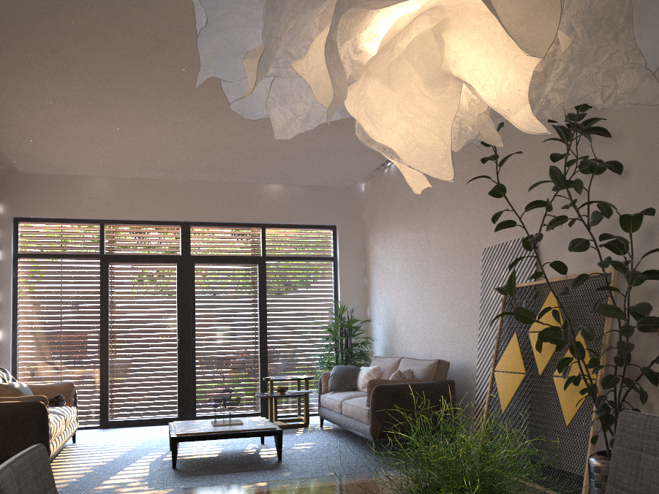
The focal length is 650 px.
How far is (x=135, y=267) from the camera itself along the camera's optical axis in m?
9.32

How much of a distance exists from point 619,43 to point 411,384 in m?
5.50

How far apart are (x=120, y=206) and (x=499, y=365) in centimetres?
592

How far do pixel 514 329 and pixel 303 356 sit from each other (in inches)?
186

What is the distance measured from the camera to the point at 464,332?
681 cm

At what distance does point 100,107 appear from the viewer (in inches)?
250

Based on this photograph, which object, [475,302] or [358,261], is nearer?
[475,302]

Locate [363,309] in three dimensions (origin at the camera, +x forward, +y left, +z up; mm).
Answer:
(9931, -530, -965)

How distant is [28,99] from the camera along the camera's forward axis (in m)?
6.10

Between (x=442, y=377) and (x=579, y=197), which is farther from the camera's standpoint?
(x=442, y=377)

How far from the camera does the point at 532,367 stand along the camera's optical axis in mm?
5148

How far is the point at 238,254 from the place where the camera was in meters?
9.73

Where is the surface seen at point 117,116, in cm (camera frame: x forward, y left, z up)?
(660, 211, 129)

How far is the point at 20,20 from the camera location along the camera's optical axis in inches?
183

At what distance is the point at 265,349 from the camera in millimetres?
9551

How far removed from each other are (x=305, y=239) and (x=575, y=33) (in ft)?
28.6

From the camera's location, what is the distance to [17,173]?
8934 millimetres

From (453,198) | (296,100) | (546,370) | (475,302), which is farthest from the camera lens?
(453,198)

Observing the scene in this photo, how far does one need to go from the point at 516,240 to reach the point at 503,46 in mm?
4856

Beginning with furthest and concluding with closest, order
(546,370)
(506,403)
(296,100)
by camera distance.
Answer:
1. (506,403)
2. (546,370)
3. (296,100)

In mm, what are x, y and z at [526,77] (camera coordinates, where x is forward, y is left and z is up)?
(1262, -379, 325)

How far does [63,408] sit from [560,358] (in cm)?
524
